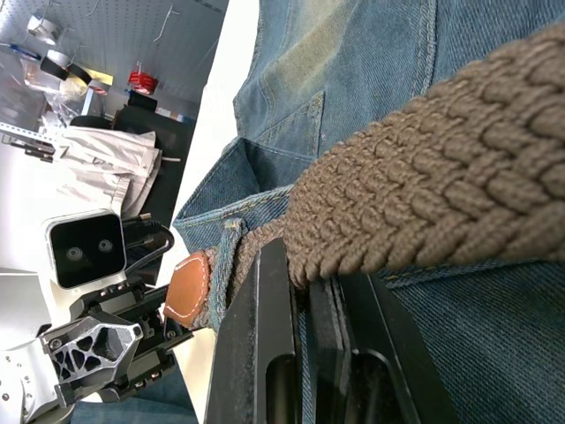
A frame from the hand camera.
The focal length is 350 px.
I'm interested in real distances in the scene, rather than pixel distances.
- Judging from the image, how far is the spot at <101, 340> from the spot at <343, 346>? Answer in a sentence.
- The distance separating the spot at <101, 340> and the spot at <343, 346> is roughly 6.3 inches.
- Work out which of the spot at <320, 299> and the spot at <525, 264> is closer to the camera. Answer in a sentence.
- In this photo, of the spot at <320, 299> and the spot at <525, 264>, the one closer to the camera is the spot at <320, 299>.
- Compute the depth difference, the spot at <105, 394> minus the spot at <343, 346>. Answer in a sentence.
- The difference in camera distance, the spot at <105, 394> minus the spot at <343, 346>, is 4.9 inches.
